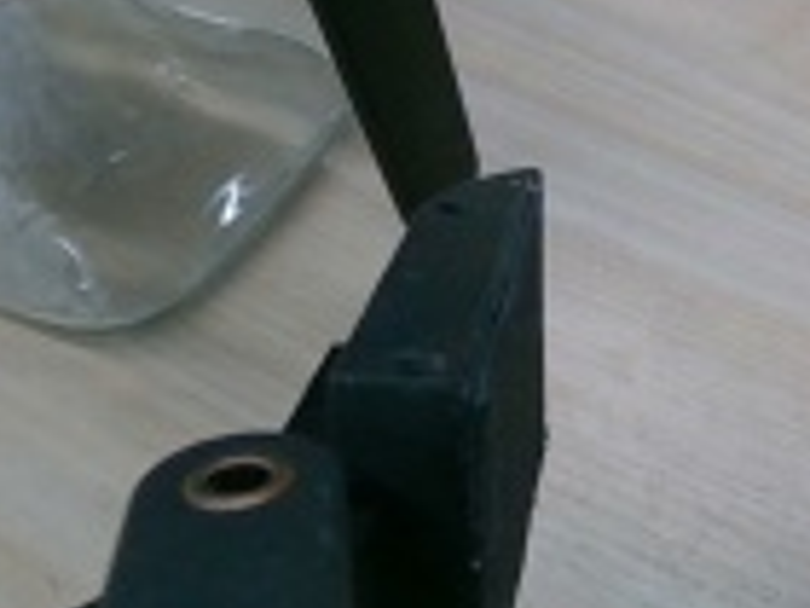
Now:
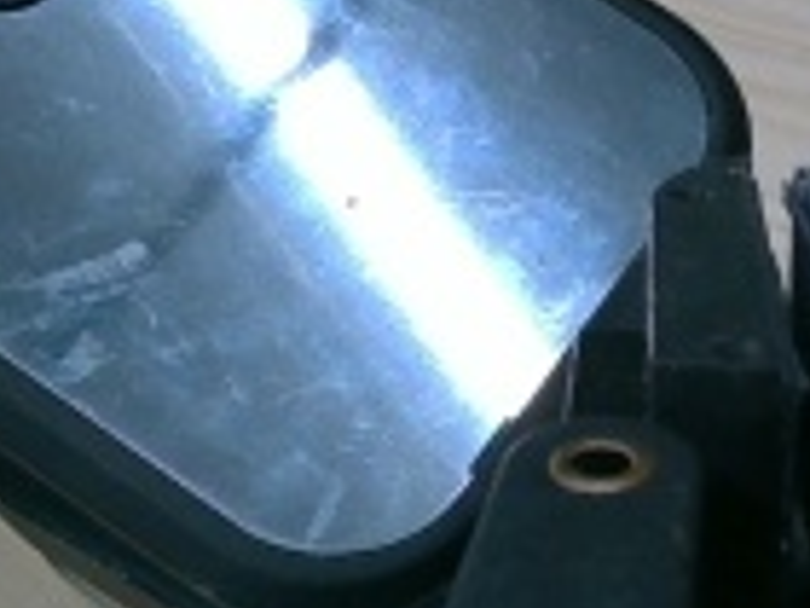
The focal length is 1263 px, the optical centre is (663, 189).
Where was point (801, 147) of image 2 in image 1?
out of view
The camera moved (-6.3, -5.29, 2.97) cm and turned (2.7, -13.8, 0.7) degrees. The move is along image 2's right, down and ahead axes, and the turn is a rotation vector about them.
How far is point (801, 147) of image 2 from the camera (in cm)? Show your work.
In image 1: out of view, so can't triangulate
Estimated depth ~ 26.2 cm
